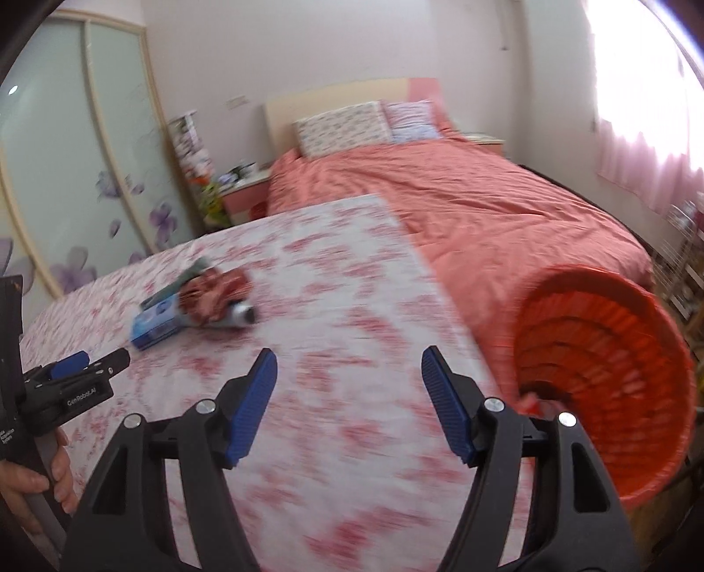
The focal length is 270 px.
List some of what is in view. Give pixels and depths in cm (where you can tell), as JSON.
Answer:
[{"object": "orange bin", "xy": [607, 379]}, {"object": "pink curtain", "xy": [638, 132]}, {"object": "pack", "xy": [156, 326], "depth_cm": 23.8}]

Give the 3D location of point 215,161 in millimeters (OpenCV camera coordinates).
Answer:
(-1153, -1077, 1924)

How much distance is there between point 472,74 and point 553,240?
2252mm

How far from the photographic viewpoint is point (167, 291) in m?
0.280

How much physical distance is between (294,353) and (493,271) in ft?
1.842

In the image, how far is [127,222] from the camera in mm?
1198

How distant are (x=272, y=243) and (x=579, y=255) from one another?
2.694ft

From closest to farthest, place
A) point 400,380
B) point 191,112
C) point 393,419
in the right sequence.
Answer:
point 393,419
point 400,380
point 191,112

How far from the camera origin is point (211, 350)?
22.9 cm

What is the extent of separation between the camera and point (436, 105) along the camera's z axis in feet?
6.121

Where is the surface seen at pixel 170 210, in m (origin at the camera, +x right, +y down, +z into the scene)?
(-1.406, -0.602, 1.721)

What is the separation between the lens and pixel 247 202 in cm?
185.1

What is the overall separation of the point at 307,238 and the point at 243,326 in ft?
0.544

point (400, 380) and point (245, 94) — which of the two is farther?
point (245, 94)

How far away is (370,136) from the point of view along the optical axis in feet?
5.850

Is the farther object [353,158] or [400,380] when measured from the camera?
[353,158]

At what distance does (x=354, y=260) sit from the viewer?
0.302 m

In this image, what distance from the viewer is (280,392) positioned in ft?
0.616
